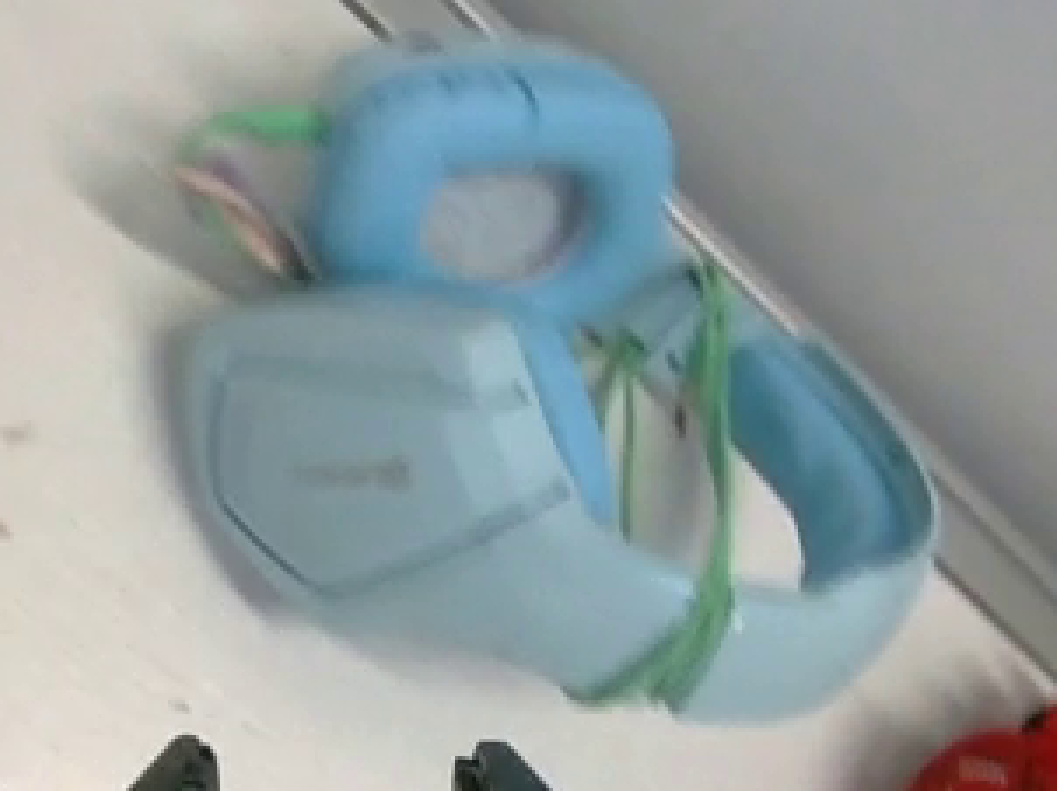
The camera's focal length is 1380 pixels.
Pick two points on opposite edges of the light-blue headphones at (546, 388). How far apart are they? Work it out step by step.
True span ≈ 18.5 cm
Edge pixels: (304, 256), (918, 593)
Span in pixels = √((918 - 304)² + (593 - 256)²) = 700 px
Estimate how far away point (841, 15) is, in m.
0.445
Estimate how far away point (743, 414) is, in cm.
44.6
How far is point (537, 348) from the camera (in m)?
0.333
